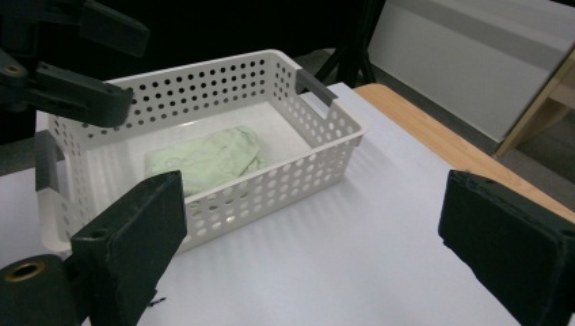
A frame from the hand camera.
Estimate depth: the point at <486, 162>.
[1] 431 mm
[2] 196 mm
[3] 41 mm
[4] 89 mm
1
From where the camera stands, is the point at <571, 156> or the point at <312, 266> closer?
[1] the point at <312, 266>
[2] the point at <571, 156>
1
Find the depth of the point at <293, 171>.
[1] 288 mm
[2] 197 mm
1
Of the point at <545, 83> and the point at <505, 135>, which has the smaller depth?
[1] the point at <505, 135>
[2] the point at <545, 83>
2
Estimate the true distance between the point at <505, 135> and the point at <571, 156>.
[1] 372 mm
[2] 557 mm
1
